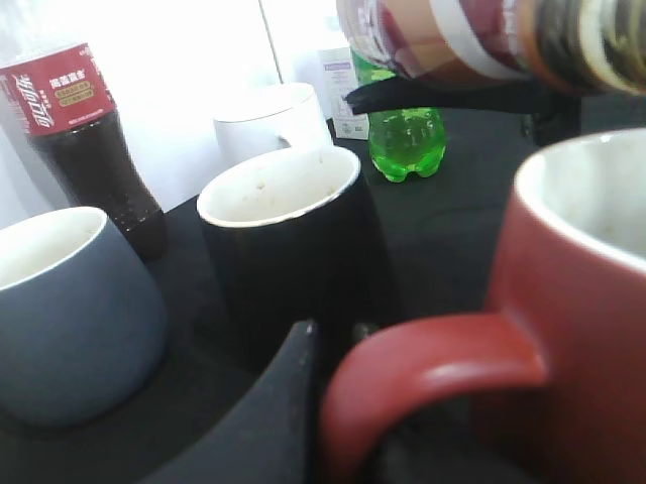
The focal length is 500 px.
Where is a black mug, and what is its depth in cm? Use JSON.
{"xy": [290, 222], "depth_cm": 19.7}
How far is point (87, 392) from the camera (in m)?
0.228
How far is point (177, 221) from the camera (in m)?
0.414
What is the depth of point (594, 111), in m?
0.405
